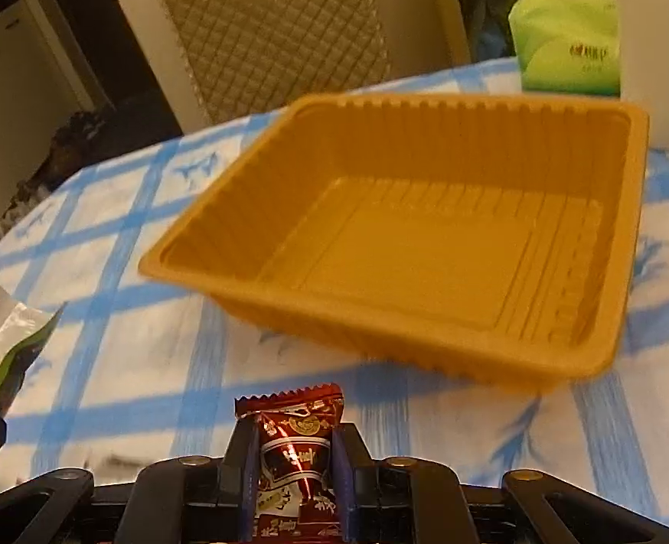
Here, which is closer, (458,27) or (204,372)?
(204,372)

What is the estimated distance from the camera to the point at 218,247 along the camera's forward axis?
379 millimetres

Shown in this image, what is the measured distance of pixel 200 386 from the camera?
0.343 meters

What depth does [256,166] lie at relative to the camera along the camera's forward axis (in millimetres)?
407

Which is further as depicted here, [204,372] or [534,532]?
[204,372]

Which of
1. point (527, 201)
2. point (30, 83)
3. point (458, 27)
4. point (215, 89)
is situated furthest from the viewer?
point (30, 83)

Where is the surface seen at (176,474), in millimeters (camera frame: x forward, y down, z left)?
(88, 33, 26)

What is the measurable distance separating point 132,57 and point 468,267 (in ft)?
10.327

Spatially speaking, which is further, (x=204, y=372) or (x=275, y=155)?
(x=275, y=155)

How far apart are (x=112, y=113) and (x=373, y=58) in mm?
2455

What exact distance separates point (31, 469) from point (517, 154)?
394 millimetres

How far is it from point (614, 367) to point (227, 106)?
108.6cm

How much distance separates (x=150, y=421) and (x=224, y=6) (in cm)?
98.7

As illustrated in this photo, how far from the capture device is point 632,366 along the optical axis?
0.267 meters

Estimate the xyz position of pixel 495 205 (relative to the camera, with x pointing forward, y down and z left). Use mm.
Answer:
(387, -47, -113)

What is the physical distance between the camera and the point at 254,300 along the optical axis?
0.288 metres

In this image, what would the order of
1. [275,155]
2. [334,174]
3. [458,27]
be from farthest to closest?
1. [458,27]
2. [334,174]
3. [275,155]

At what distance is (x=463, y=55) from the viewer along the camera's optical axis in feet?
3.257

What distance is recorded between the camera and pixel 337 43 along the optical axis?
3.676 feet

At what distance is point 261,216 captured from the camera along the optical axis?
0.410m

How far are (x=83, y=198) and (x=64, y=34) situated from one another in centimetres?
280.8

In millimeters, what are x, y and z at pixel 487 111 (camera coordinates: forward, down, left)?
(371, -110, -105)

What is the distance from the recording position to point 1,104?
2351 millimetres
